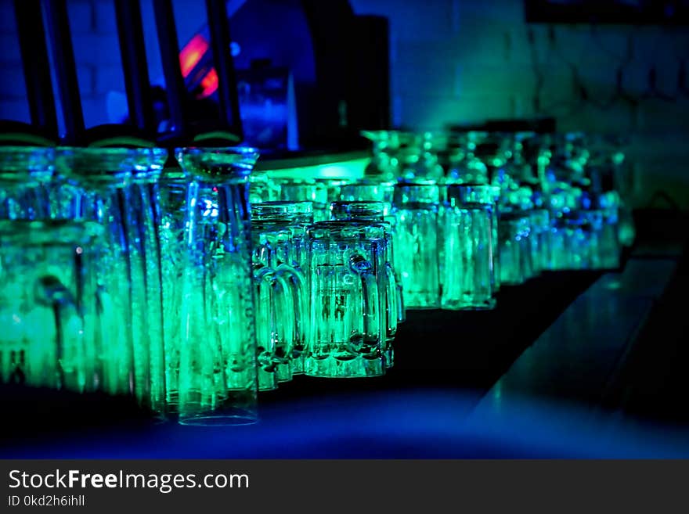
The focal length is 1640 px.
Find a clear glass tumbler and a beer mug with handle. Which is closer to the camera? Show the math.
Clear glass tumbler: at (218, 290), depth ≈ 128.1 cm
Beer mug with handle: at (345, 300), depth ≈ 146.0 cm
Comparison: 128.1 < 146.0
Closer: clear glass tumbler
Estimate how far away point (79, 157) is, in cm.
119.8
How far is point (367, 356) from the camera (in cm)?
148.2
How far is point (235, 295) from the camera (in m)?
1.28
